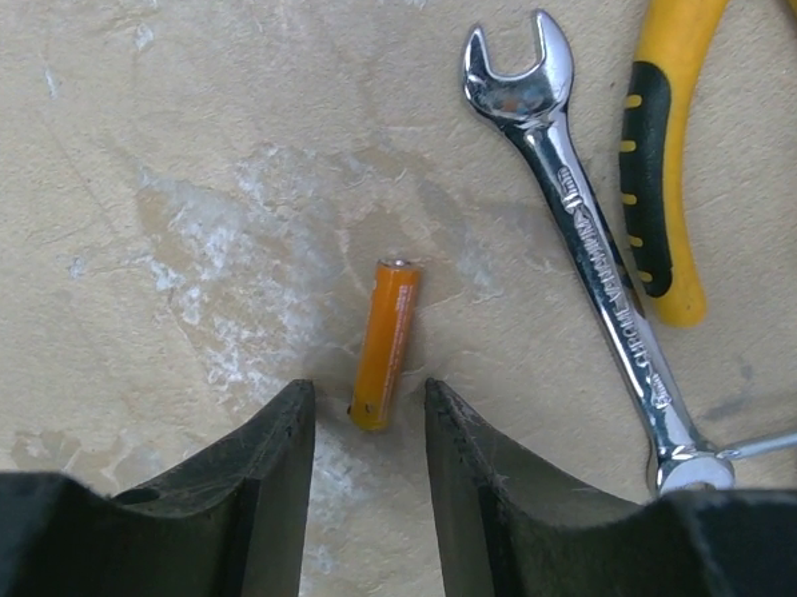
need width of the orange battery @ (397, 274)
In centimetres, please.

about 1 centimetre

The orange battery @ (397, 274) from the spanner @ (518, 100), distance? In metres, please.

about 0.05 metres

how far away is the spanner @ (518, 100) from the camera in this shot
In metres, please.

about 0.13 metres

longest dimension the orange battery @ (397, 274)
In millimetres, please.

about 45 millimetres

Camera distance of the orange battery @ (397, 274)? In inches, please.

about 5 inches

